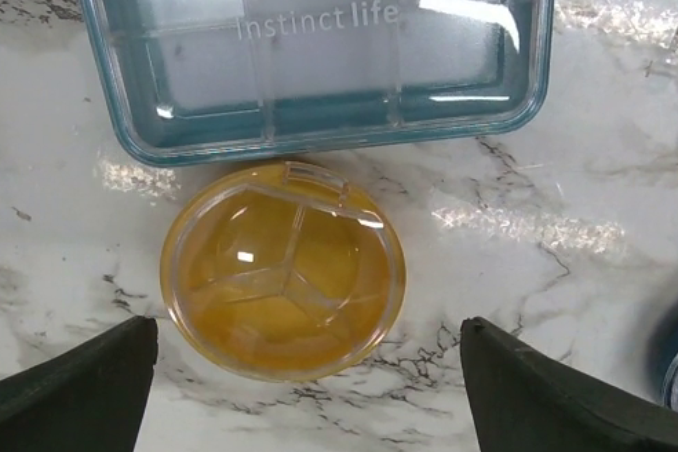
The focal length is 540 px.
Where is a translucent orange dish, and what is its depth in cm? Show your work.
Pixel: (285, 268)
Opposite edges: (202, 354), (364, 192)
Apparent size = sqrt((364 - 202)^2 + (354 - 192)^2) = 229 px
Actual size ≈ 7.2 cm
Depth = focal length * actual size / apparent size = 540 * 7.2 / 229 = 17.0 cm
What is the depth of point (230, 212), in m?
0.159
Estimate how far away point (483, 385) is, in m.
0.128
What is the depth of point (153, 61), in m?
0.145
